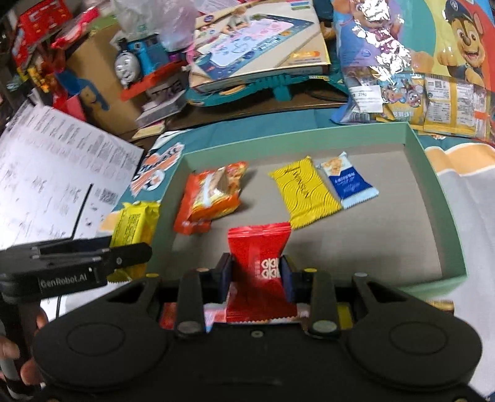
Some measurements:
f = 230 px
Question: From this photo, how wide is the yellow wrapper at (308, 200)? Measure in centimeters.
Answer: Roughly 5.7cm.

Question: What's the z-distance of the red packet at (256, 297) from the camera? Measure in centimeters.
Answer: Roughly 12.9cm.

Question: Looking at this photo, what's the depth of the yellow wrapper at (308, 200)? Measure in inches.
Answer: Maybe 11.2in.

